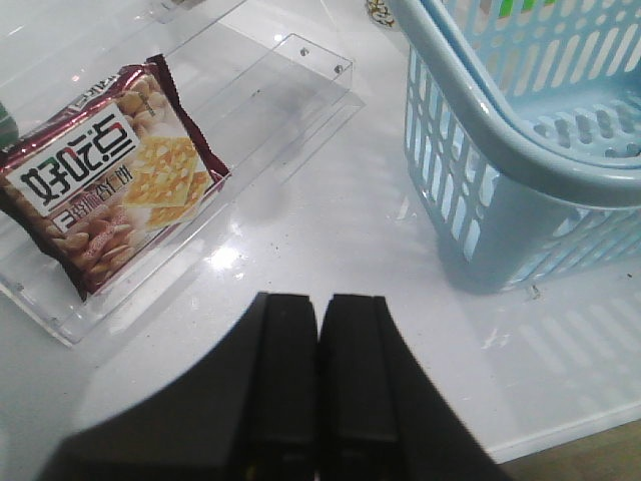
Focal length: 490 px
Along the camera's viewing axis, the spot at (533, 163) is 22 centimetres out.
The direct distance between the spot at (567, 291) and the spot at (197, 395) works out to 37 centimetres.
From where the picture was taken, the spot at (337, 334) is about 10 centimetres away.
In this image, the depth of the spot at (69, 83) is roughly 52 centimetres.
Checking the spot at (359, 250) against the spot at (197, 395), the farther from the camera turns out to be the spot at (359, 250).
The distance between the lens and the spot at (251, 284) is 38 centimetres.
The image puts the spot at (567, 291) at a depth of 38 centimetres.
From the spot at (337, 334) to the spot at (533, 163) it is 16 centimetres.
